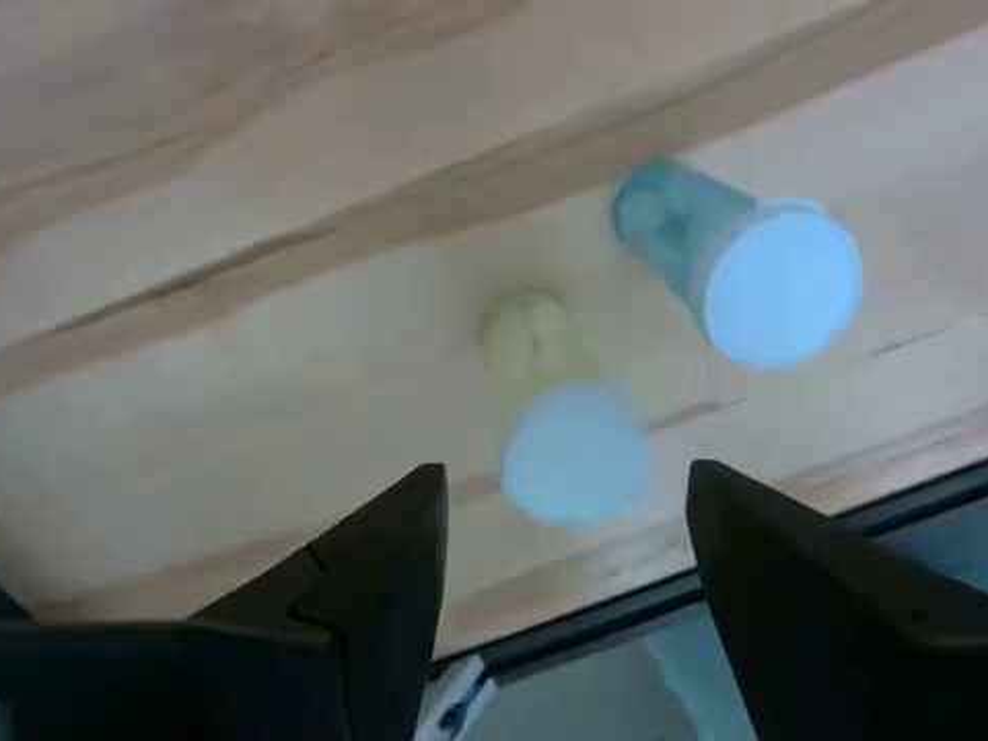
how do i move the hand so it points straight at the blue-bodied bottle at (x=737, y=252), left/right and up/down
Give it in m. right by 0.025 m and up by 0.039 m
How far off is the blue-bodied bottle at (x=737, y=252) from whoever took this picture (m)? 0.101 m
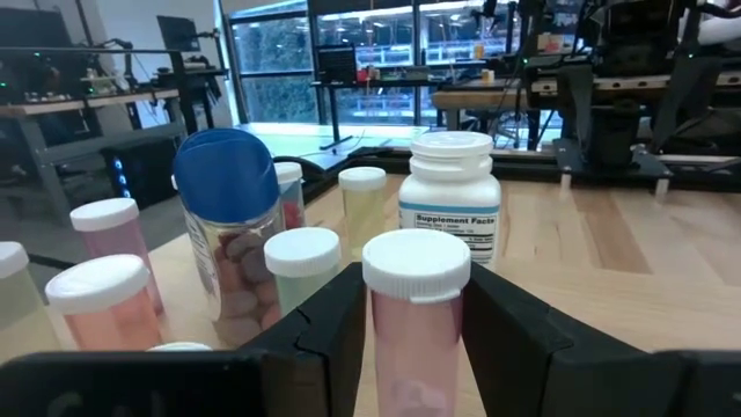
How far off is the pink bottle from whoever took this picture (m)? 0.086 m
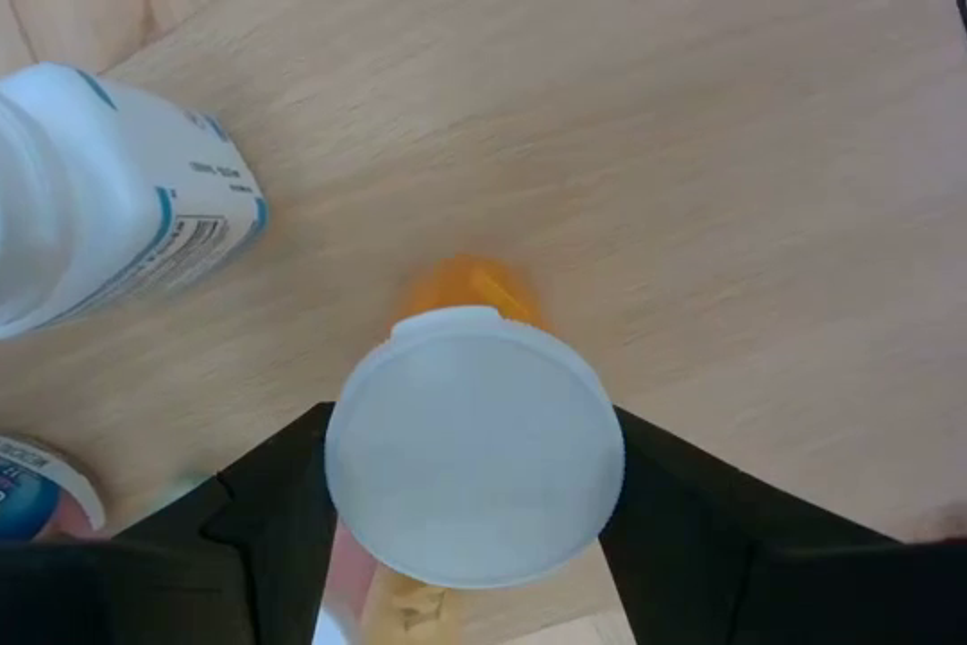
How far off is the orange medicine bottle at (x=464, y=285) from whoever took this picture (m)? 0.144 m
